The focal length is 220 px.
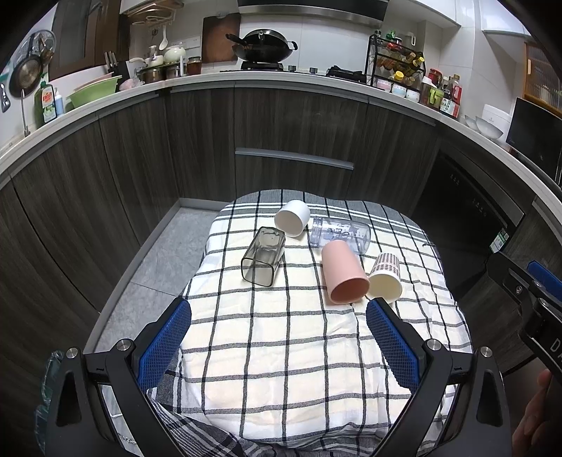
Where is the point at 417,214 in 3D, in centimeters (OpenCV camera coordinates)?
(74.3, -12.7, 98.4)

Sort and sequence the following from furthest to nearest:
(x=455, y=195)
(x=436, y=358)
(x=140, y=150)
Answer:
(x=140, y=150) → (x=455, y=195) → (x=436, y=358)

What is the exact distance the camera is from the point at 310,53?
100.3 cm

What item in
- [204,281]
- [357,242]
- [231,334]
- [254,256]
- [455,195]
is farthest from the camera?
[455,195]

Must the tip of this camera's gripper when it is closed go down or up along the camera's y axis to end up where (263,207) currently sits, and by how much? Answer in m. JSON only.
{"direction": "up", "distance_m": 0.113}

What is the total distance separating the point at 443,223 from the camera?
73.9cm

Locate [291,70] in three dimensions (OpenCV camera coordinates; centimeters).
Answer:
(6.0, -77.7, 77.8)

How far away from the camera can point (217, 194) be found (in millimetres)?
1194

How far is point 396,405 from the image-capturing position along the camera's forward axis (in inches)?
8.59

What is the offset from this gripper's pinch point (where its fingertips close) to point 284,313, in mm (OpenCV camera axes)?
(10, 91, 213)

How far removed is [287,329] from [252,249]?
0.472 ft

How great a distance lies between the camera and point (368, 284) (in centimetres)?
33.3

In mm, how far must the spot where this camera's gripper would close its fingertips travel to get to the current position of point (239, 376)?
213

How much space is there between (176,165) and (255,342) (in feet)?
3.661

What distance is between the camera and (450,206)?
69.2 centimetres

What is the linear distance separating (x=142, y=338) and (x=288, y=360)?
26.6 centimetres

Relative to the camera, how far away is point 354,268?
0.339 m

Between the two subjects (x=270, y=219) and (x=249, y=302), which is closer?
(x=249, y=302)

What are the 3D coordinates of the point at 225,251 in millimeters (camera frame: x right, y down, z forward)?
(-109, 27, 435)

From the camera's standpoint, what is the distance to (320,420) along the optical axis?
0.213 meters

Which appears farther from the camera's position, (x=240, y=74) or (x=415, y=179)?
(x=415, y=179)

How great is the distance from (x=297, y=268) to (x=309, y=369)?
0.198m

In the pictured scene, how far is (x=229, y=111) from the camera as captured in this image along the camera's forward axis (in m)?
0.861

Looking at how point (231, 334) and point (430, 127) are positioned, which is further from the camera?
point (430, 127)

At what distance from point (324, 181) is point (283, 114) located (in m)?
0.395

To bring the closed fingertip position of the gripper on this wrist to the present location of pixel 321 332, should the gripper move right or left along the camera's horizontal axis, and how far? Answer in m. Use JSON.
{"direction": "right", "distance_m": 0.070}

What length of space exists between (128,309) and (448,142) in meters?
1.636
